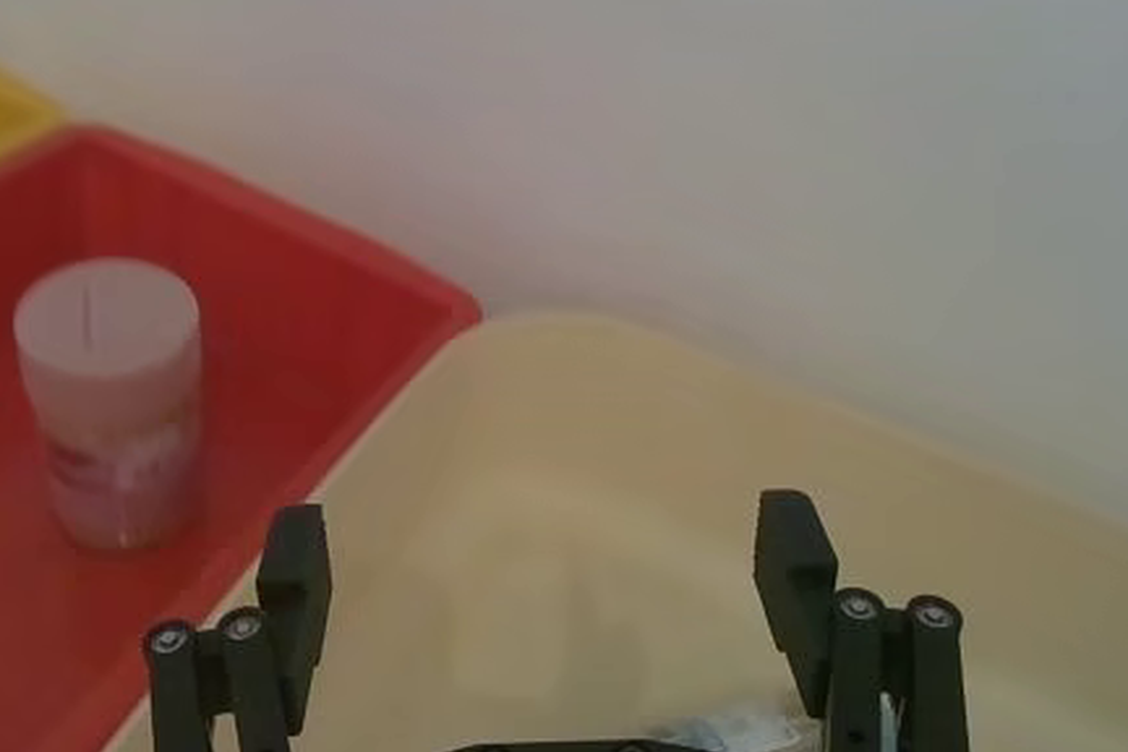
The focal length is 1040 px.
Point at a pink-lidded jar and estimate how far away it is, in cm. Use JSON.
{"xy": [108, 325], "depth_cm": 28.7}
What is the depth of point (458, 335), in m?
0.316
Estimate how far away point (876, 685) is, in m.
0.134
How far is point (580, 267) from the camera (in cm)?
41.2
